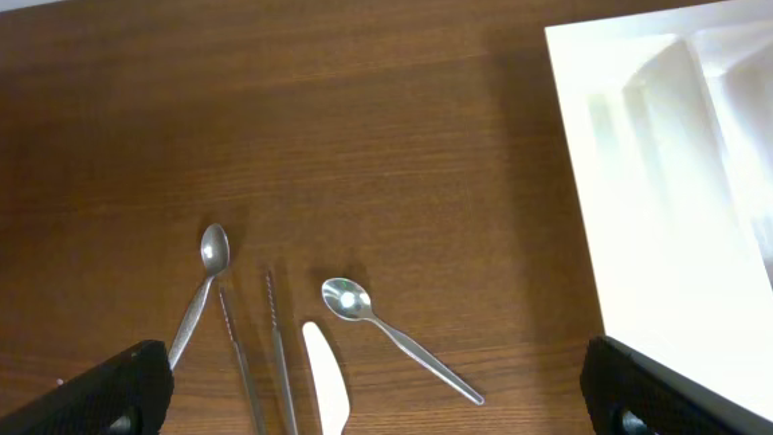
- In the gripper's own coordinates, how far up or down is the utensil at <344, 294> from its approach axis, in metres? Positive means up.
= -0.132
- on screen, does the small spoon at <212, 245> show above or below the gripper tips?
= above
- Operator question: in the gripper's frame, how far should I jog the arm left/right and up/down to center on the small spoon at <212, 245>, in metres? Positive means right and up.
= (-0.137, -0.110)
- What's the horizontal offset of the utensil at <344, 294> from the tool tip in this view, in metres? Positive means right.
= -0.028
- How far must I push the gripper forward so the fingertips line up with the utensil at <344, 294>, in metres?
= 0.198
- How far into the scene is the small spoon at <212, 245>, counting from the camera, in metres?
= 0.353
